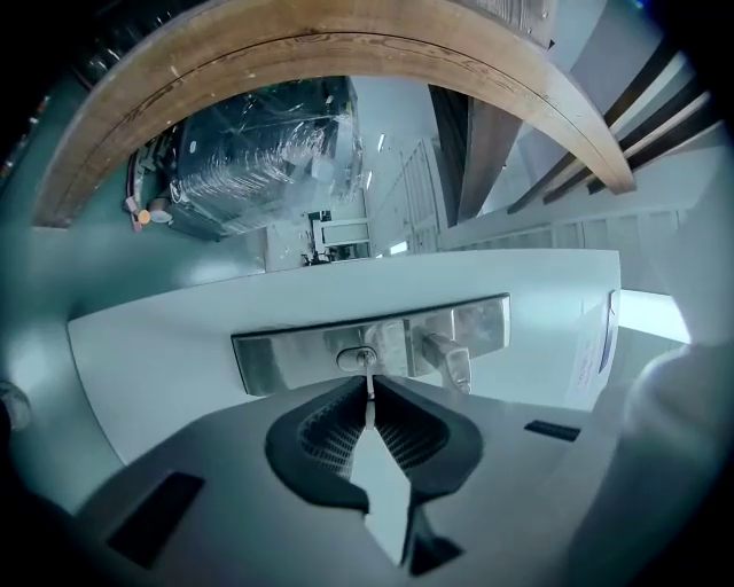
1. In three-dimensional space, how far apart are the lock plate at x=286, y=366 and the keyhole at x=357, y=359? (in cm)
Straight-line distance, the lock plate at x=286, y=366 to the keyhole at x=357, y=359: 7.2 cm.
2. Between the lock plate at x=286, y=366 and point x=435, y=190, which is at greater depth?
Checking the lock plate at x=286, y=366 against point x=435, y=190, the farther from the camera turns out to be point x=435, y=190.
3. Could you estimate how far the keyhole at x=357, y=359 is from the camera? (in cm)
The keyhole at x=357, y=359 sits 16.3 cm from the camera.
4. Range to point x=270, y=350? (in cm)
Along the camera's viewing axis, point x=270, y=350 is 15.4 cm out.
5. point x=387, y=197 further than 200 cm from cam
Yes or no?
yes
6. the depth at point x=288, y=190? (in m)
Point x=288, y=190 appears at a camera distance of 0.701 m.
